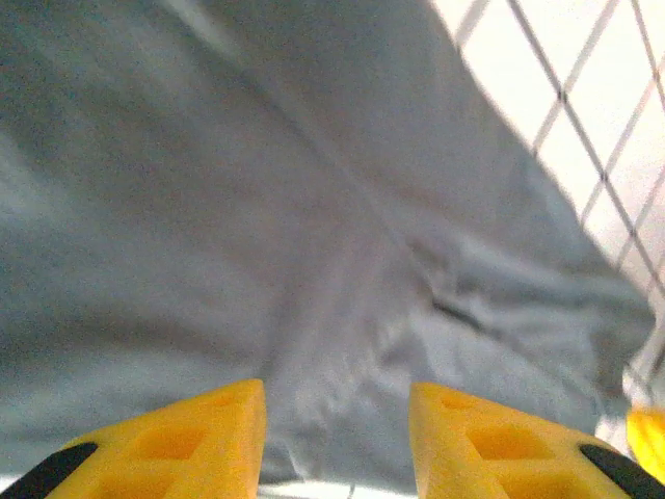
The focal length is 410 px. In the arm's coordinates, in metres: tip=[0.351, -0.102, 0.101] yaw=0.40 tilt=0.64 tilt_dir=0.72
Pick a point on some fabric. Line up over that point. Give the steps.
Fabric: at (275, 191)
Where the gripper would land: (202, 285)
Gap right in the picture ≈ 0.034 m
Gap up in the picture ≈ 0.035 m
Picture right, in the arm's axes = (cos(yaw), sin(yaw)) = (cos(0.40), sin(0.40)) = (0.921, 0.389)
Picture up, in the arm's axes = (-sin(yaw), cos(yaw)) = (-0.389, 0.921)
Move = gap right × picture right + gap up × picture up = 0.034 × (0.921, 0.389) + 0.035 × (-0.389, 0.921) = (0.018, 0.045) m
Target = tip + move = (0.351, -0.102) + (0.018, 0.045) = (0.369, -0.057) m
Distance to move = √(0.018² + 0.045²) = 0.048 m
Lined up to begin with (within 0.02 m)? 0.048 ≥ 0.02, so no
